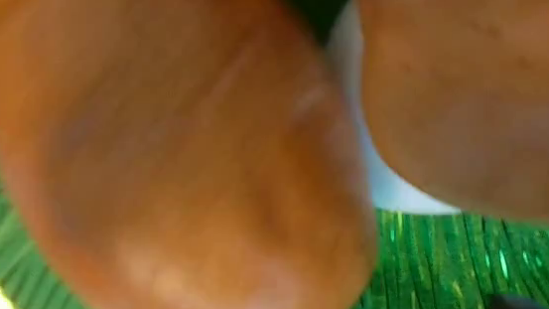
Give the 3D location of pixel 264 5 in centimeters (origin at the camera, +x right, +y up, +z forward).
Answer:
(-0.2, 2.3, 13.7)

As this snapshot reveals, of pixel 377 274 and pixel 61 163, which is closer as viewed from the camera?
pixel 61 163

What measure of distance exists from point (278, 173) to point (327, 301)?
21 mm

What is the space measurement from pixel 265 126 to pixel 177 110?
13mm

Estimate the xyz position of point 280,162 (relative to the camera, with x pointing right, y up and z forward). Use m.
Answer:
(0.001, -0.001, 0.130)

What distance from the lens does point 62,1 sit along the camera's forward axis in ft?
0.41

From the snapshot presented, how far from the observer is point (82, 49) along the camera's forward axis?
12.5 cm

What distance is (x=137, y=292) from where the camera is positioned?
13.0 cm

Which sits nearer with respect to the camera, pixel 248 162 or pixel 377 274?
pixel 248 162

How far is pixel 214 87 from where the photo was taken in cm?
12.8

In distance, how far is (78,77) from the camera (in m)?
0.12

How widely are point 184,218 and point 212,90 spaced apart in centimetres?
1.9

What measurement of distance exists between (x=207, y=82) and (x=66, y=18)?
0.87 inches

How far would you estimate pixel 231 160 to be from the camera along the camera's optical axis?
12.8 cm

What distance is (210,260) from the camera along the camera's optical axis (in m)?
0.13

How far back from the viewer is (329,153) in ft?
0.44

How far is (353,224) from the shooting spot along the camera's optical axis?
13.6cm

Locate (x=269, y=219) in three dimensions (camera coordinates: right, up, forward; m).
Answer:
(-0.001, -0.009, 0.129)

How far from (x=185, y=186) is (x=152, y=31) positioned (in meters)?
0.02
